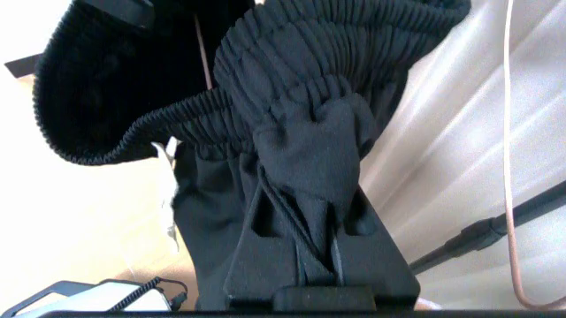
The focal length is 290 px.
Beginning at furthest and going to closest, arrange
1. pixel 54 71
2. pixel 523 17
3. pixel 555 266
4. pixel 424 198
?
1. pixel 424 198
2. pixel 555 266
3. pixel 523 17
4. pixel 54 71

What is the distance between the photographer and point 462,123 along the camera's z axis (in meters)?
0.650

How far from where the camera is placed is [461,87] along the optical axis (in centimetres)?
60.3

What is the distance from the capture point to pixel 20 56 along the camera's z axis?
1.332 m

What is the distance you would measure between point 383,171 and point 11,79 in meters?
1.697

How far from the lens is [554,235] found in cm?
61.4

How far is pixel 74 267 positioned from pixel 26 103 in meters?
0.820

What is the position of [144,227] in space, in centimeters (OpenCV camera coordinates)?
(-50.7, 25.5, 104.2)

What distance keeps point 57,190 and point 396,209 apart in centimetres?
127.4

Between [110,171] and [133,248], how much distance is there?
13.76 inches

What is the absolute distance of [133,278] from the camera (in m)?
0.943

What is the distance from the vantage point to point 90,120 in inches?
10.11

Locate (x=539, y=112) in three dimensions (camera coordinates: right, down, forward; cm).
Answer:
(47.6, -8.5, 51.7)

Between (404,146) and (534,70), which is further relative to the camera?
(404,146)

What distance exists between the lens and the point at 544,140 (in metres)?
0.536

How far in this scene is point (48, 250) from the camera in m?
0.942

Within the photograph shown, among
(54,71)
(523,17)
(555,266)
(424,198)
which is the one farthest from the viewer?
(424,198)

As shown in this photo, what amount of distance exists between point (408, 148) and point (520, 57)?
0.367 meters

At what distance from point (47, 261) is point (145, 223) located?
0.313 metres

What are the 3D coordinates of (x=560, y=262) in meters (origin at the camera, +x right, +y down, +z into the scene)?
(0.635, 0.238, 0.637)

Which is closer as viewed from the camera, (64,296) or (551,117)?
(551,117)

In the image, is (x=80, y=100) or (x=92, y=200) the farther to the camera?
(x=92, y=200)

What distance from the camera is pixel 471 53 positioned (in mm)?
547
